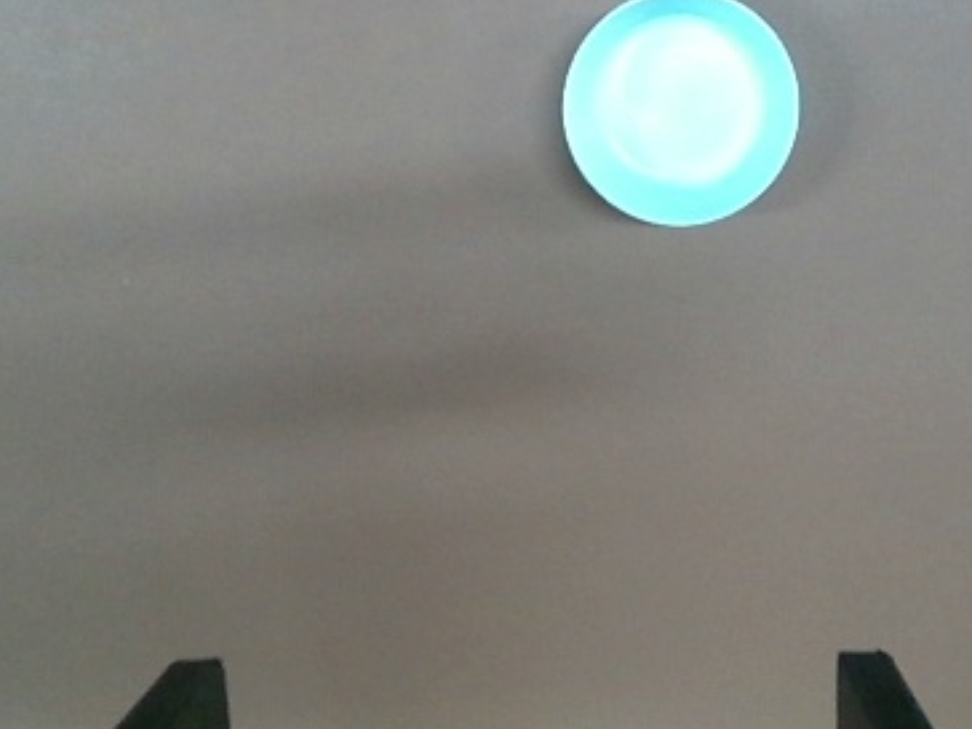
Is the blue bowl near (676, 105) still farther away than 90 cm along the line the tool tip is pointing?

No.

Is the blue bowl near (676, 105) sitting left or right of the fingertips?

Right.

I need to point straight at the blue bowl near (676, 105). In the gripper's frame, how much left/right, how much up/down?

Right by 5.5 cm, up by 11.6 cm.

